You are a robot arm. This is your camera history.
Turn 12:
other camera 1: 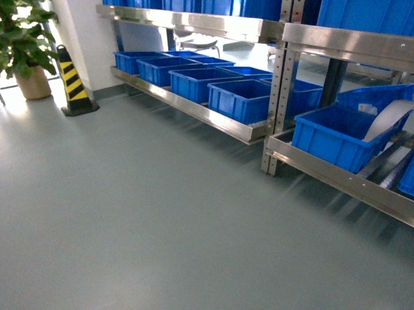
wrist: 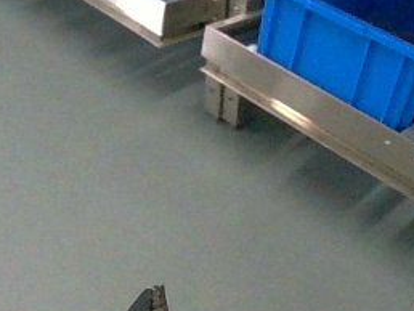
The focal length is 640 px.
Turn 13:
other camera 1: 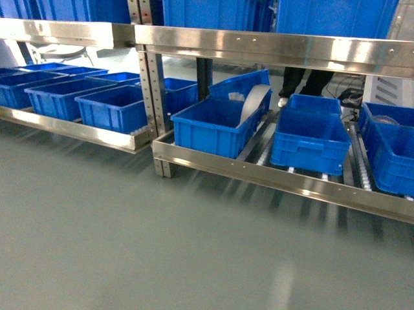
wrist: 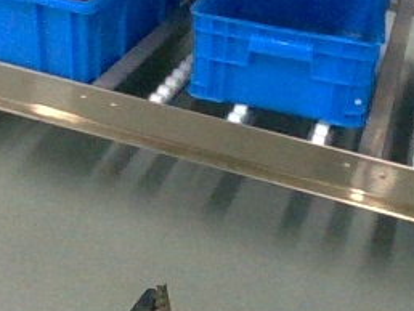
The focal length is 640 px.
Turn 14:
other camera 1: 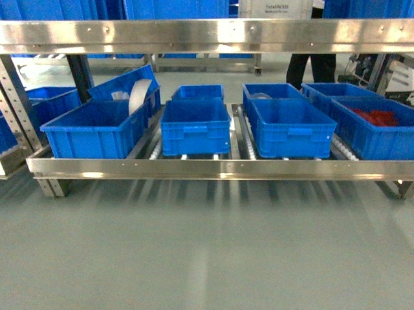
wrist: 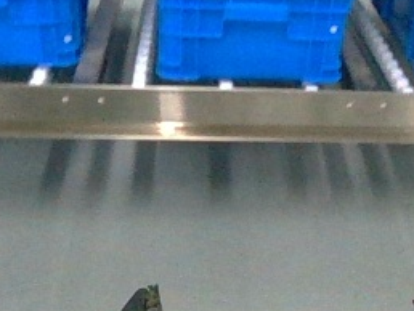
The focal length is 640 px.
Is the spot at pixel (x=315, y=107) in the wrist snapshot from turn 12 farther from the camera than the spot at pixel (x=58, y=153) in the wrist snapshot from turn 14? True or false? false
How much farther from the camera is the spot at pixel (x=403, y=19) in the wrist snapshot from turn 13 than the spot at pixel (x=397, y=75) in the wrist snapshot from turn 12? 452 mm
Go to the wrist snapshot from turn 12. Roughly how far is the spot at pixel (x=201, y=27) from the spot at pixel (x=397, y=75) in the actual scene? 565 mm
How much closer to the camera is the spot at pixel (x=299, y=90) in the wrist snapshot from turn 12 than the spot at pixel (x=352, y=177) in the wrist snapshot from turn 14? 254 mm
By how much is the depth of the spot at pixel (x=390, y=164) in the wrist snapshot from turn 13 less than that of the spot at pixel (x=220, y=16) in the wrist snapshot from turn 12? 438 mm
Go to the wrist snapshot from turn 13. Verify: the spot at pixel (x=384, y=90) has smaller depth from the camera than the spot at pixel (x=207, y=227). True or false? true
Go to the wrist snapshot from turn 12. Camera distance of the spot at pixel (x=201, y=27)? 1466 mm
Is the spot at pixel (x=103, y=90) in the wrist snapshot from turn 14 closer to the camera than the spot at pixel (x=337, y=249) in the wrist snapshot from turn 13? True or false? true
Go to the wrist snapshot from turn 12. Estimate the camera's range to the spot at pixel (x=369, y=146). 1113 mm
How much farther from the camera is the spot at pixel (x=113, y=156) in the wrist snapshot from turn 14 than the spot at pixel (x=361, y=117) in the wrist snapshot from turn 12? 355 mm
